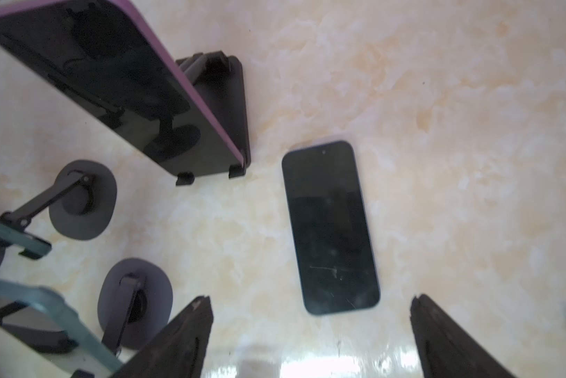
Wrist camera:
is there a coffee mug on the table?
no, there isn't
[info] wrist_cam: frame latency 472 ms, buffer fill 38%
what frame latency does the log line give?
the frame latency is 472 ms.
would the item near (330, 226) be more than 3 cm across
yes
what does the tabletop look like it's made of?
it looks like polished marble or a similar stone.
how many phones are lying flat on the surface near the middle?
there's just one lying flat.
